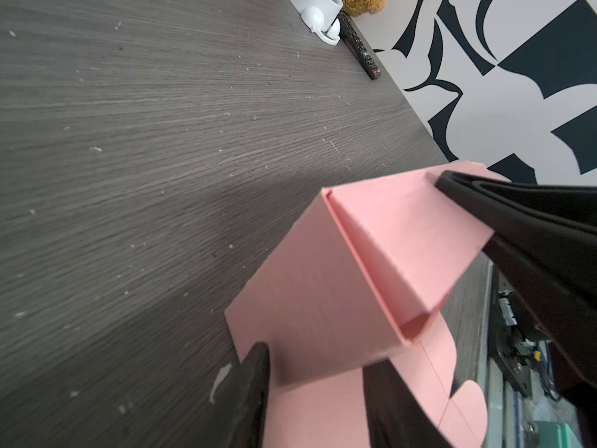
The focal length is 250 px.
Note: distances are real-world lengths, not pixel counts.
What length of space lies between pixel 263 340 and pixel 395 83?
2.161ft

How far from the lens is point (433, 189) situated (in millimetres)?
103

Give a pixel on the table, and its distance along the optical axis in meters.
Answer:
(101,155), 0.134 meters

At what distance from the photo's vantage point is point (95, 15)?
166 mm

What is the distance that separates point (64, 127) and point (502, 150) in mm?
692

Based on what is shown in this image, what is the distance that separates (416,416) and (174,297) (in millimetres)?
112

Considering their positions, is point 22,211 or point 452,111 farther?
point 452,111

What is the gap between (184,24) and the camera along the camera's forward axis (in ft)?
0.699

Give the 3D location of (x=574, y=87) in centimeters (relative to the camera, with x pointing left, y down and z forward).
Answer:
(-50.6, -23.4, 42.4)

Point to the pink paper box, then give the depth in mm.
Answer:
[318,287], 78 mm

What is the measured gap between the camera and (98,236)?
12.0 centimetres

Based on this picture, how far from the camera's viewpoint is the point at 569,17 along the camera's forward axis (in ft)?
1.316

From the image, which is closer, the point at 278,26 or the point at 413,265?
the point at 413,265

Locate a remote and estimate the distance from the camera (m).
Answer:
(359,50), 0.456 m

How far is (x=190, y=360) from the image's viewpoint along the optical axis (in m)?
0.122

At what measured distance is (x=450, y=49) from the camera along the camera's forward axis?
20.54 inches

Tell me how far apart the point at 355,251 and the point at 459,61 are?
0.657 metres

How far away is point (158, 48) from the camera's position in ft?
0.609

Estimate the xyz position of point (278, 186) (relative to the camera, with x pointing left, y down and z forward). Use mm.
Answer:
(15, -28, 200)

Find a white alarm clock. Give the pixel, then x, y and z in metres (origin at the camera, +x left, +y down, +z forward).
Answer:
(318, 14), at (-0.032, -0.306, 0.379)

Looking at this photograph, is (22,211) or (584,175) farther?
(584,175)
